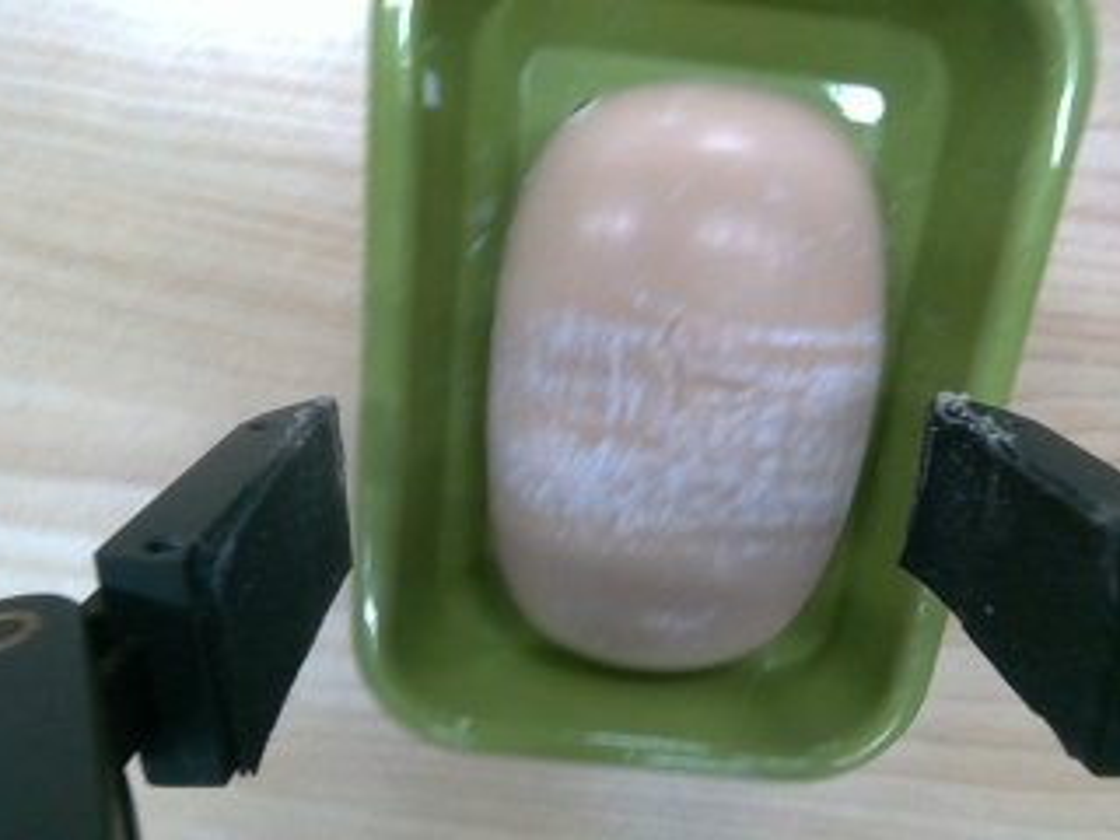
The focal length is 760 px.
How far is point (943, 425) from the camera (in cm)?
9.4
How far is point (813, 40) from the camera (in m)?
0.115
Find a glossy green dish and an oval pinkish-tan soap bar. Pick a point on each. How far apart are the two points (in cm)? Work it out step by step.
Glossy green dish: pixel (950, 78), depth ≈ 11.2 cm
Oval pinkish-tan soap bar: pixel (687, 337), depth ≈ 10.3 cm
Gap in the image plane ≈ 5.7 cm
Depth gap = 11.2 - 10.3 = 0.9 cm
Total distance = √(gap in the image plane² + depth gap²) = √(5.7² + 0.9²) = 5.8 cm
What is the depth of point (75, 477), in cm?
15.0
